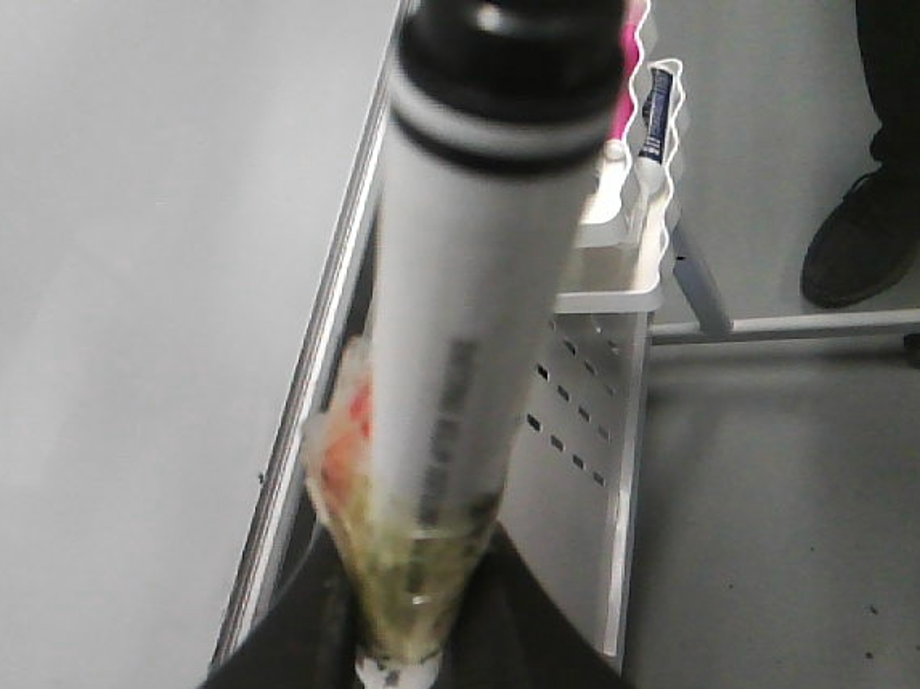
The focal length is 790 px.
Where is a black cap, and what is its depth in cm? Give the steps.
Location: (500, 60)
Edges: (400, 61), (622, 61)
Span in pixels = 622 - 400 = 222 px
True span ≈ 1.5 cm
Distance from the camera = focal length × true span / span in pixels = 790 × 1.5 / 222 = 5.3 cm
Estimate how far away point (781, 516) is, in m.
0.958
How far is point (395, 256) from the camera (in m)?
0.061
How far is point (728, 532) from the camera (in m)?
0.979
